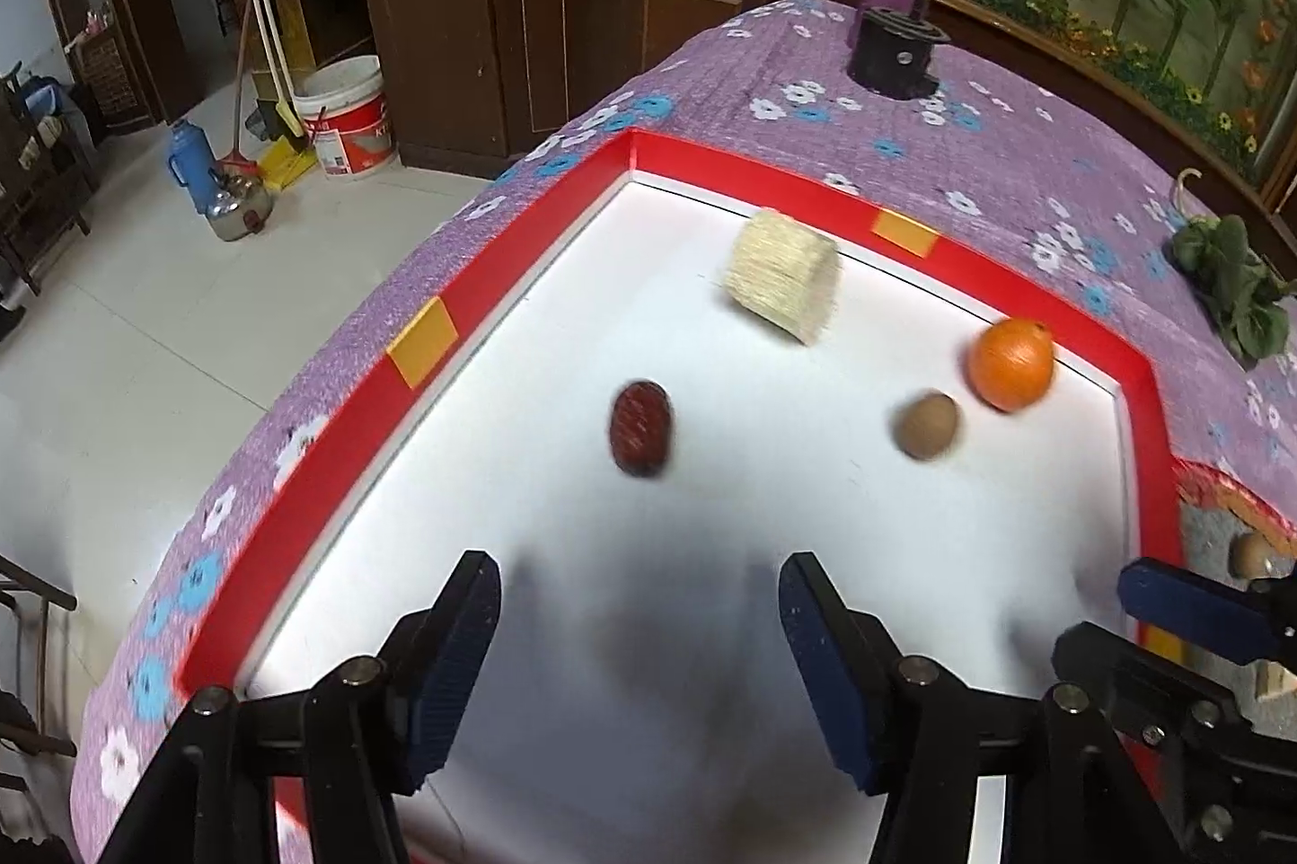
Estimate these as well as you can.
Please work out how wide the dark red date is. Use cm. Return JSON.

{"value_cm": 1.8}

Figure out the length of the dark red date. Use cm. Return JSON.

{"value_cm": 2.6}

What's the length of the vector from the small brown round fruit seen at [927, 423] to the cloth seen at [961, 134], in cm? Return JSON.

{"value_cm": 29.6}

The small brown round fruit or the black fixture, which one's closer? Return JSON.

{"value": "small brown round fruit"}

